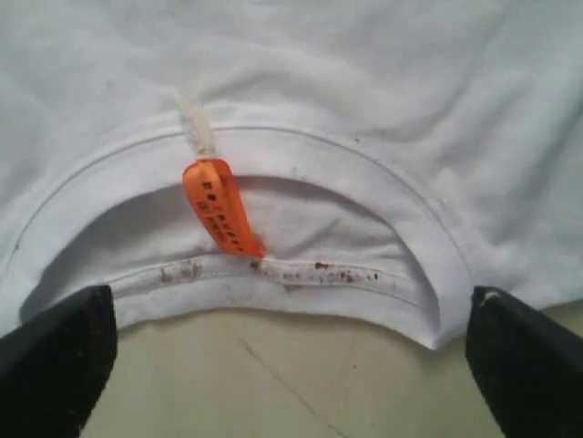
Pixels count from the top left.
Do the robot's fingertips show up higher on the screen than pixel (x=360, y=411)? Yes
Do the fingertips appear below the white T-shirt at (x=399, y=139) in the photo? Yes
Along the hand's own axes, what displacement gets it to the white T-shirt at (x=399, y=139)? Right: 0.040 m, up: 0.033 m, forward: 0.068 m
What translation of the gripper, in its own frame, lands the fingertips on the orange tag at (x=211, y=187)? Left: 0.028 m, up: 0.022 m, forward: 0.043 m
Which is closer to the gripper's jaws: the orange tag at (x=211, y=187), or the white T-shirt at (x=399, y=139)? The orange tag
